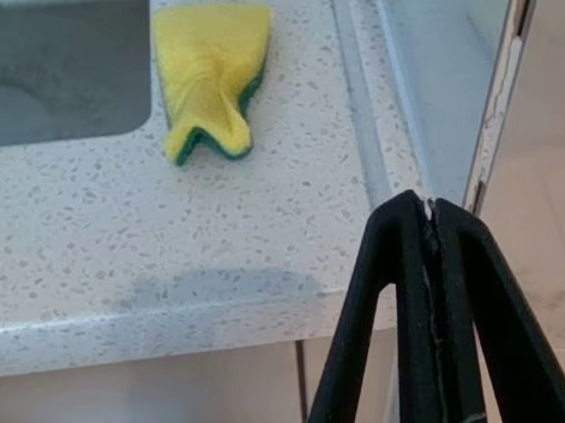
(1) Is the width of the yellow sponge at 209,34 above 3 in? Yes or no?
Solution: No
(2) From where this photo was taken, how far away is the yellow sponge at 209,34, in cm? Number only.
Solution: 38.5
